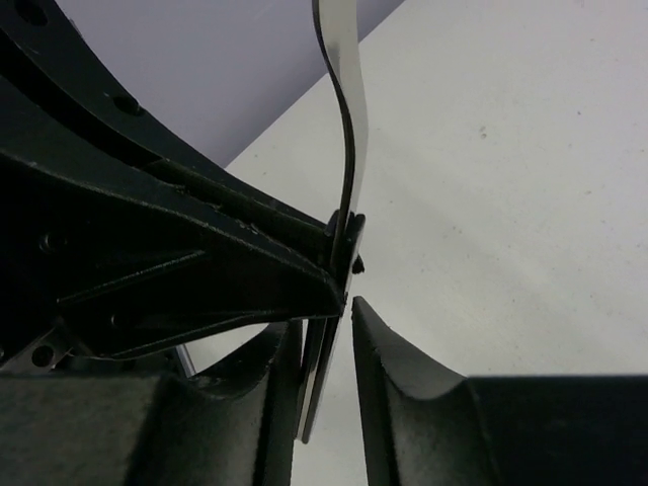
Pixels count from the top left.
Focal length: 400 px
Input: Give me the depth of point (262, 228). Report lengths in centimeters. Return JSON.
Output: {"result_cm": 10.5}
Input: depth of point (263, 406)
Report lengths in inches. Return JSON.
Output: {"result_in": 2.6}
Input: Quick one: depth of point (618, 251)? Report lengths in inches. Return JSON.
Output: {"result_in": 13.8}
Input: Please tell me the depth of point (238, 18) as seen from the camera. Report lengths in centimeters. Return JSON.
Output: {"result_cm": 57.6}
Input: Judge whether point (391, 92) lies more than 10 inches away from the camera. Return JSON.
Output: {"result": true}
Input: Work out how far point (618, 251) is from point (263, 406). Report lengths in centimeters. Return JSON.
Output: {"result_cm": 39.1}
